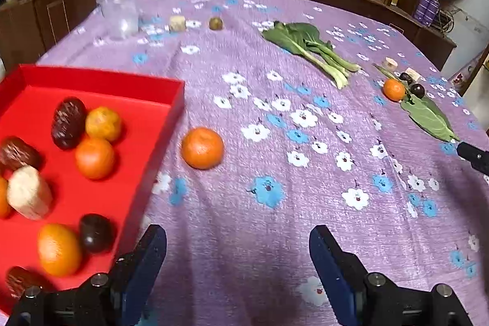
Input: Let's figure out how wide the orange at [201, 146] is. Report lengths in millimetres. A rough figure will do.
Output: 34 millimetres
Input: the small olive-coloured fruit at [417, 89] vs the wrinkled brown date at [68, 127], which is further away
Output: the small olive-coloured fruit
Input: Could you estimate how far the orange at [201, 146] is from the camera (millimetres)? A rough figure will do.
Output: 192 millimetres
